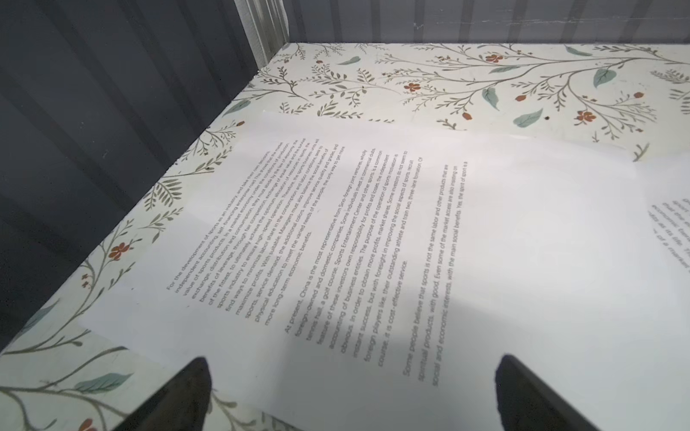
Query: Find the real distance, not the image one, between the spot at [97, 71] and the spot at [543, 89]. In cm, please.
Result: 38.0 centimetres
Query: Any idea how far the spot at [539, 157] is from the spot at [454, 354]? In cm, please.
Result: 14.8 centimetres
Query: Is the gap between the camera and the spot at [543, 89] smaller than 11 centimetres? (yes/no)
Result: no
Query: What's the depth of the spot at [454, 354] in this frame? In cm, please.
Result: 13.7 centimetres
